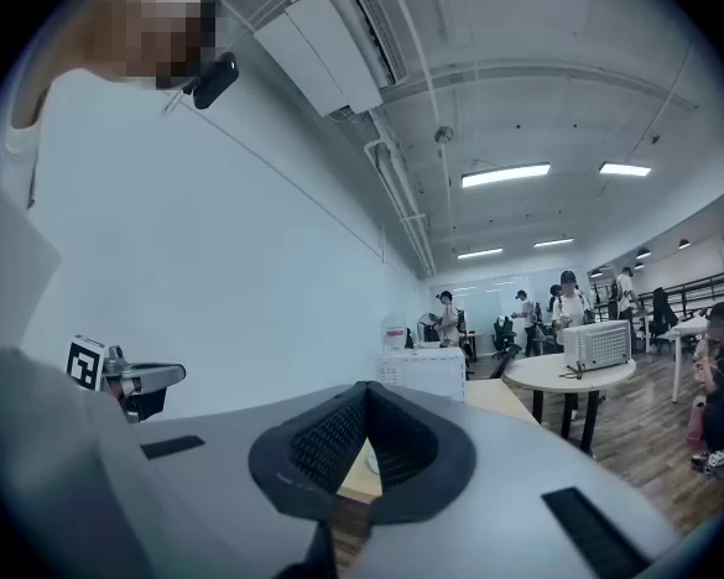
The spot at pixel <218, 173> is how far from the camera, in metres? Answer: Roughly 0.671 m.
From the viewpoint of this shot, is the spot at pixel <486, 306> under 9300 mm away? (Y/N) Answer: Y
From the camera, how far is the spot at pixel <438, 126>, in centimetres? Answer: The camera is 138.8 cm from the spot at pixel <438, 126>.
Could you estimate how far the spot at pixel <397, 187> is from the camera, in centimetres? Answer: 215.5 cm or so.
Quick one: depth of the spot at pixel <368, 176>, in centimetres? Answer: Roughly 246.0 cm.
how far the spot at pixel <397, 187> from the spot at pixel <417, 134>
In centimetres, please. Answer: Close to 97.3 cm.
